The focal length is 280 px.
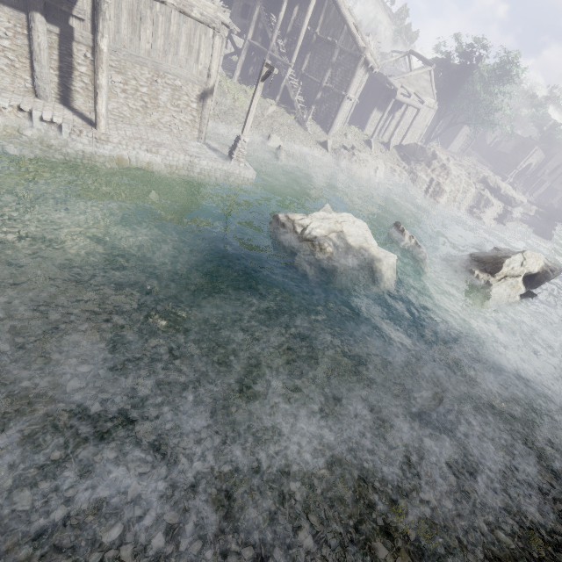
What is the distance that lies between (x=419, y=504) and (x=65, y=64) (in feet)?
63.7

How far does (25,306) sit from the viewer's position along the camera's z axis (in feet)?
21.9

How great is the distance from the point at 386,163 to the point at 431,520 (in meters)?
30.6

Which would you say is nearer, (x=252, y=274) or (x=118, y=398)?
(x=118, y=398)

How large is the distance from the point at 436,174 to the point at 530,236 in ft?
58.9

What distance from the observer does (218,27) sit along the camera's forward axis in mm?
13336

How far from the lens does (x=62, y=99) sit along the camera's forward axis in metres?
12.8

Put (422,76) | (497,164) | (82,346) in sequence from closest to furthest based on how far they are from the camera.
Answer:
(82,346)
(422,76)
(497,164)

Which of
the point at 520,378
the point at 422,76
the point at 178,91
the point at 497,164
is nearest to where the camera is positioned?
the point at 520,378

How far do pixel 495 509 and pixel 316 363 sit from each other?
16.5ft

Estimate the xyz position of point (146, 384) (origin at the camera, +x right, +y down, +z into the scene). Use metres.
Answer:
(-2.99, 2.29, 6.24)

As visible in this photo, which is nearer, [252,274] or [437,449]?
[437,449]

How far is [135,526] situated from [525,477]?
9120 mm

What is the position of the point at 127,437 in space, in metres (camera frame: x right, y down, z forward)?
(-2.89, 2.95, 5.30)

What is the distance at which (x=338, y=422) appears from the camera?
6973 millimetres

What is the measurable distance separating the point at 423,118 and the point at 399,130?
340cm

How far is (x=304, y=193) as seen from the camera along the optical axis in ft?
61.6

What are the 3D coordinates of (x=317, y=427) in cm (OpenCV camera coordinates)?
(87, 349, 670)

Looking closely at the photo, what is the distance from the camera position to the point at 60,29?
36.9 ft

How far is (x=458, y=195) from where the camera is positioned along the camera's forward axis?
3312 centimetres

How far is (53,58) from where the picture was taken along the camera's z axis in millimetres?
11711

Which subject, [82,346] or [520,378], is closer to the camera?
[82,346]

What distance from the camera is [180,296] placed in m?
8.70
